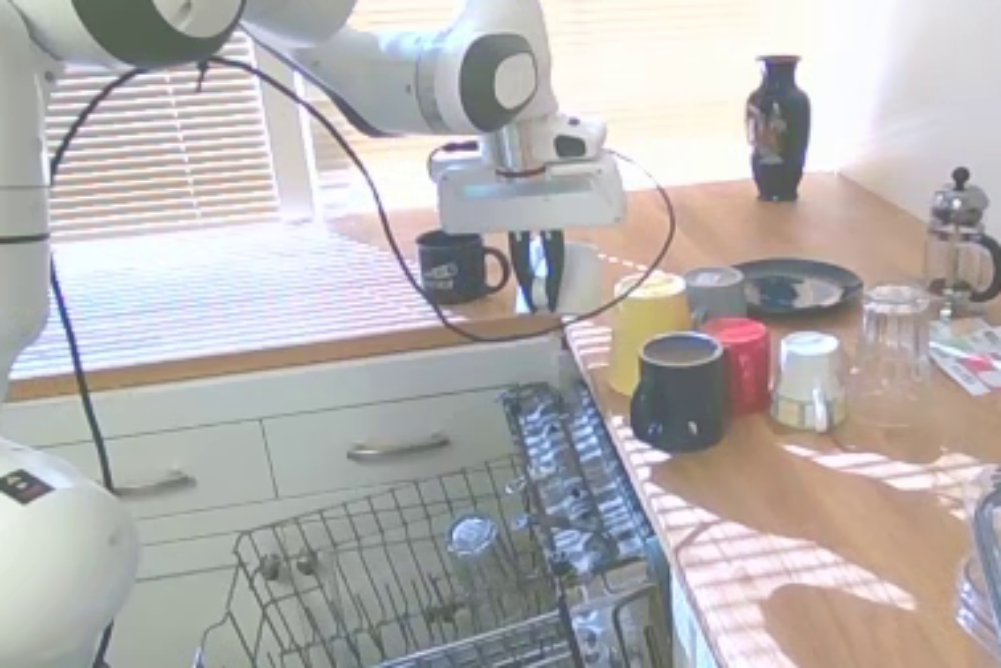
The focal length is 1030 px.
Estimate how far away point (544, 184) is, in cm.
106.3
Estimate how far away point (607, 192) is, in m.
1.047
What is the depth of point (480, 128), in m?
0.932
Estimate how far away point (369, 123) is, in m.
0.971
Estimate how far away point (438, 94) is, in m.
0.913
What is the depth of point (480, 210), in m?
1.088
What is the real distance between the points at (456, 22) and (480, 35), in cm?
3.4
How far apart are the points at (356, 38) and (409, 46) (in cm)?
5.0
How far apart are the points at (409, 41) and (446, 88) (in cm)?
6.9
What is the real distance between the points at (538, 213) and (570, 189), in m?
0.044
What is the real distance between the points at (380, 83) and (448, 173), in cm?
15.5
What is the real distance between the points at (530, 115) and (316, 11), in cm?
31.2
